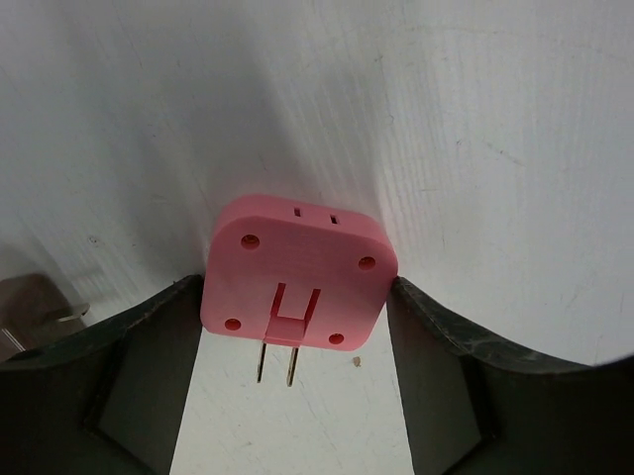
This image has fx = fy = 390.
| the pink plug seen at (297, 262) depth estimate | 5.1 inches |
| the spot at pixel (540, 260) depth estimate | 6.3 inches |
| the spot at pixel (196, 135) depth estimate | 4.8 inches |
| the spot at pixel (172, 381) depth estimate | 4.5 inches |
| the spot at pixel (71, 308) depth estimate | 5.9 inches |
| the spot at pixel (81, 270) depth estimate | 5.7 inches |
